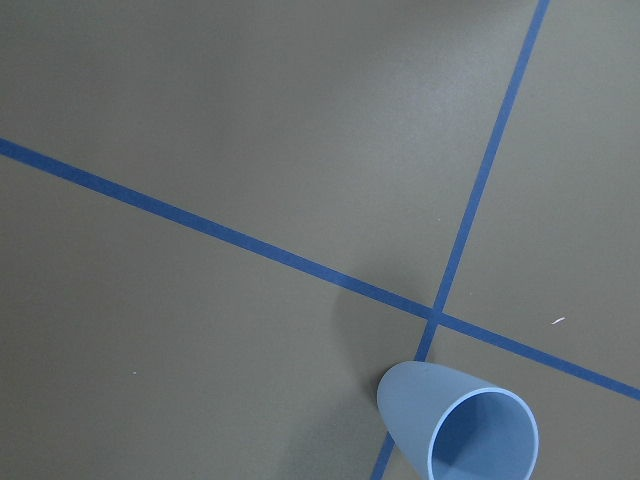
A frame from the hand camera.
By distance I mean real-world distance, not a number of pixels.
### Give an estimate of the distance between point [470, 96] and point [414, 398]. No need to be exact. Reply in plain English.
Measured point to point, point [470, 96] and point [414, 398] are 250 mm apart.

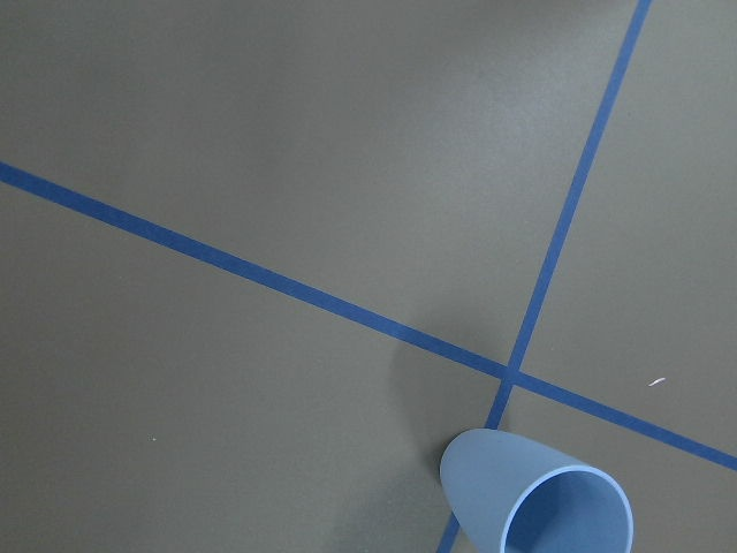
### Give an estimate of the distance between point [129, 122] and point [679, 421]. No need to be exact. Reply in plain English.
Measured point to point, point [129, 122] and point [679, 421] are 444 mm apart.

